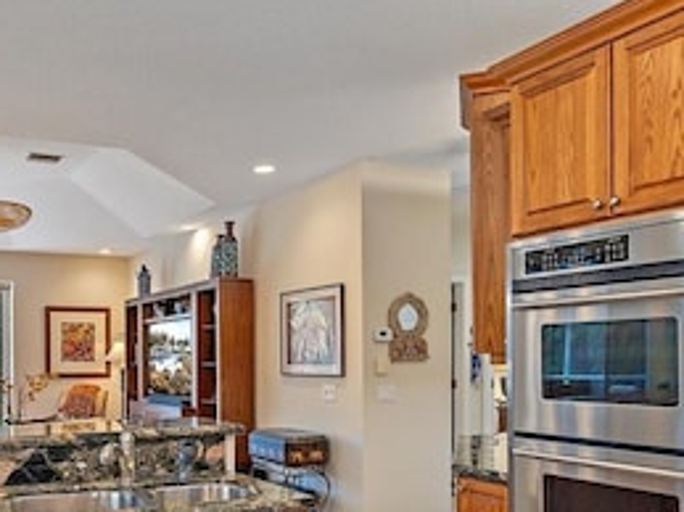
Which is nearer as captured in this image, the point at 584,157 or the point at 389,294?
the point at 584,157

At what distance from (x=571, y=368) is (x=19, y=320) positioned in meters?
7.82

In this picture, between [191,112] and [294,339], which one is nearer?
[191,112]

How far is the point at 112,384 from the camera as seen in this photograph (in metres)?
9.38

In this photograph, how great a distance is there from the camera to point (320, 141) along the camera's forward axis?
5.12m

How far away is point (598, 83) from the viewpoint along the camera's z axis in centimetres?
276

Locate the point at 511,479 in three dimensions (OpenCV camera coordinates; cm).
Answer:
(60, 81, 285)

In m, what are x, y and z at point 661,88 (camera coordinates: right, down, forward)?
(0.92, -0.47, 2.58)

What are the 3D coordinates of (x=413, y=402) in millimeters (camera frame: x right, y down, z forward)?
(507, 1090, 5761)

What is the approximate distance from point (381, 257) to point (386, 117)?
1.30m

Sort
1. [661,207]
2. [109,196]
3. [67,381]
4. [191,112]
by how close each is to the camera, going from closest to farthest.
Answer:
1. [661,207]
2. [191,112]
3. [109,196]
4. [67,381]

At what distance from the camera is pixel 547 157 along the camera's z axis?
9.49 feet

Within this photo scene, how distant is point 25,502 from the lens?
2.27 m

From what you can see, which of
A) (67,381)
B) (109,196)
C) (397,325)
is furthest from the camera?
(67,381)

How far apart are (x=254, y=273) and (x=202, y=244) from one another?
1.20 metres

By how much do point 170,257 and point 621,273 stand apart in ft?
21.8

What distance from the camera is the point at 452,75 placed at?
161 inches

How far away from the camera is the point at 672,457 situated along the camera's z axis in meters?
2.33

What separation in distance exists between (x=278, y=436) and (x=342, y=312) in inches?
41.7

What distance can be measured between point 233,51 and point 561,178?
1.62 meters

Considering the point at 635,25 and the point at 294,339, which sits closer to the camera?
the point at 635,25

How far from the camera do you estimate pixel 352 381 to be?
5613mm

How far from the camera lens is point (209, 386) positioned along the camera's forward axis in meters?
6.98
